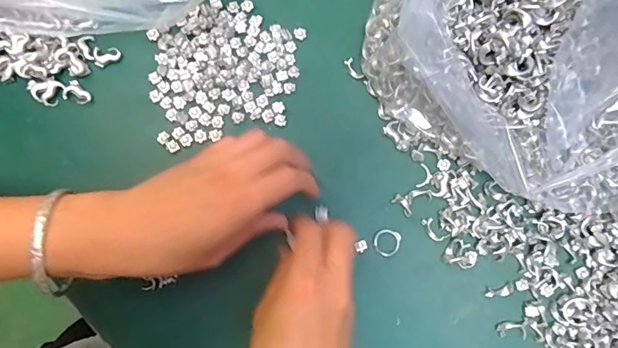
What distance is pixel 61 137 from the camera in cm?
34.2

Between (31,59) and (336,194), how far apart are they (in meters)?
0.251

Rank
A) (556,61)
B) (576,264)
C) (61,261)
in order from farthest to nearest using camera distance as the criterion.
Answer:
(576,264), (556,61), (61,261)

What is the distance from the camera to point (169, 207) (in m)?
0.262

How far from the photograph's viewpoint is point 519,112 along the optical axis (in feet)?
1.033

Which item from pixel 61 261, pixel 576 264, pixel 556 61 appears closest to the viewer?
pixel 61 261

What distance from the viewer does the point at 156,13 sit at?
296mm

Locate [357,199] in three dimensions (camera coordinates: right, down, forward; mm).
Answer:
(37, 19, 341)

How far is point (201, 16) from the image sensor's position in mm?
357

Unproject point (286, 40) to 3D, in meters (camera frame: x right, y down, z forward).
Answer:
(-0.018, -0.106, 0.359)

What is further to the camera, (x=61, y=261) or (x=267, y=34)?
(x=267, y=34)

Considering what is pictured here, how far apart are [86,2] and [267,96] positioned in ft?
0.443

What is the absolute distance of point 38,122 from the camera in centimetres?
34.3

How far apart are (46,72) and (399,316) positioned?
1.044ft

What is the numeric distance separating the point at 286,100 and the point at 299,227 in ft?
0.364

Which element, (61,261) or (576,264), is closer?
(61,261)

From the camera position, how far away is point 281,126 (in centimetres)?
34.9

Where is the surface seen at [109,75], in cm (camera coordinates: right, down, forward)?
(-15.5, -7.6, 35.2)

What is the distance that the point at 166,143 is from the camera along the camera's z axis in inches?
13.39

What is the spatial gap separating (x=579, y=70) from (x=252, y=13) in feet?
0.802

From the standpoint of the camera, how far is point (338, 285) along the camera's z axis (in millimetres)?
267

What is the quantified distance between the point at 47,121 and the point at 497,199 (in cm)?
34.6

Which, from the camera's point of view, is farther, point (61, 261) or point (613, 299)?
point (613, 299)
